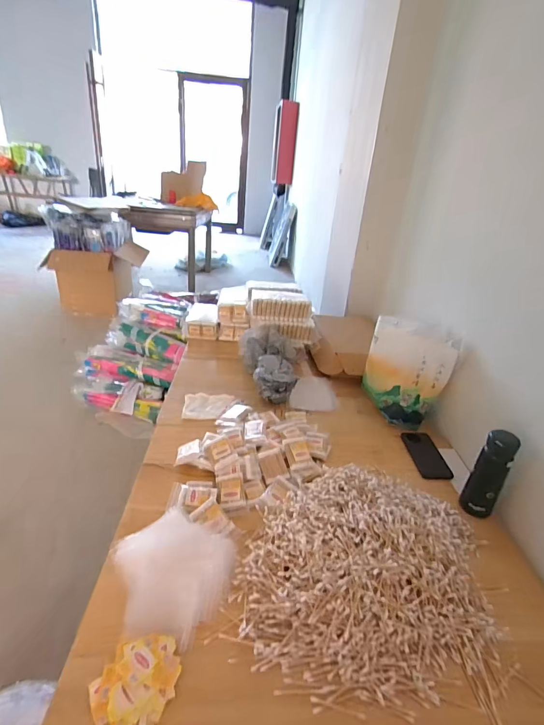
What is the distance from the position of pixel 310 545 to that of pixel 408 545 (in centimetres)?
15.5

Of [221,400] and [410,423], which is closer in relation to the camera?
[410,423]

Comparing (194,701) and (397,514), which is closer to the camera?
(194,701)

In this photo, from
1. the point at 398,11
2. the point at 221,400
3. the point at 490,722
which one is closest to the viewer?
the point at 490,722

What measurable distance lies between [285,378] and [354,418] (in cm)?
20.5

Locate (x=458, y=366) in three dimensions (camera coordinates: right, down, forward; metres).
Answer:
(0.416, 0.008, 0.844)

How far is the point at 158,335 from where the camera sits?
1.712 m

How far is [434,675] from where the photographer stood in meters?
0.496

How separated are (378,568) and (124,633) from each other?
0.368m

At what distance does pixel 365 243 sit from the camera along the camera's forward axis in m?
1.333

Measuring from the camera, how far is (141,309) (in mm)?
1776

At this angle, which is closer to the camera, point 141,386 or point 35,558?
point 35,558

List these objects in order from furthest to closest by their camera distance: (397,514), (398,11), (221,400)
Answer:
(398,11) → (221,400) → (397,514)

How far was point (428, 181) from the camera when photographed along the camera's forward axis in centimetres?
106.6

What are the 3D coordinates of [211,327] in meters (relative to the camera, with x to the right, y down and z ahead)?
(-0.211, -0.121, 1.324)

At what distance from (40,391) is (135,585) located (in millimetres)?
1493

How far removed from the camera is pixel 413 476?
0.807 meters

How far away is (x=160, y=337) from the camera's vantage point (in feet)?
5.593

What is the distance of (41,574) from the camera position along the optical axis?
1.005 meters

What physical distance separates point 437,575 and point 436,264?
0.788m

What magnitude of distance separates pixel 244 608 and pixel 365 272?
110.7cm

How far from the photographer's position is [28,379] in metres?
1.774

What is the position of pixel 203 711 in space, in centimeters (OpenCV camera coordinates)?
(-8.4, 42.9, 46.4)
